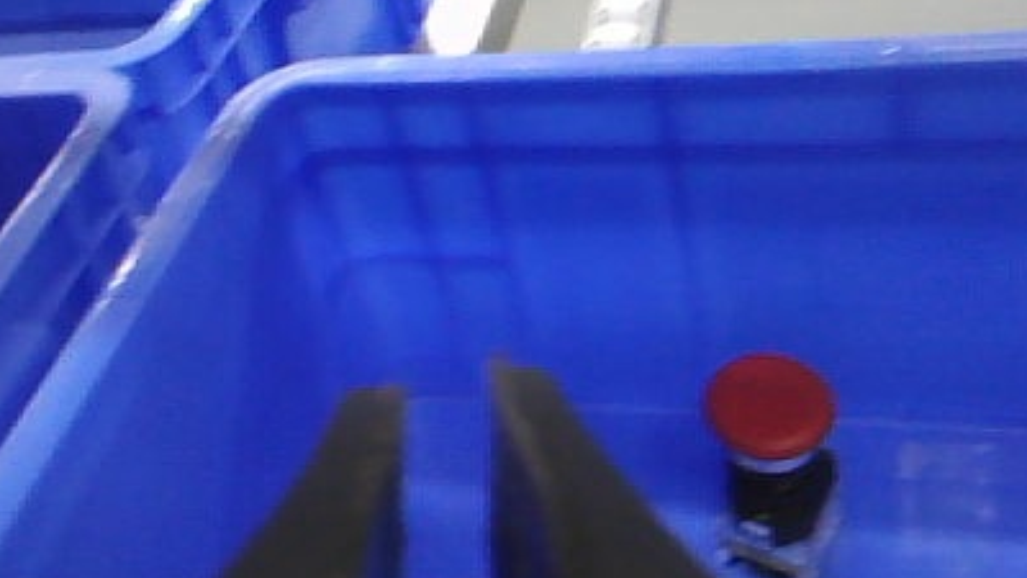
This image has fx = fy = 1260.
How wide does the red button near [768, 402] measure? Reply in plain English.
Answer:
About 38 millimeters, judging by the image.
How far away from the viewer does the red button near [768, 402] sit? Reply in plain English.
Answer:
389 millimeters or so.
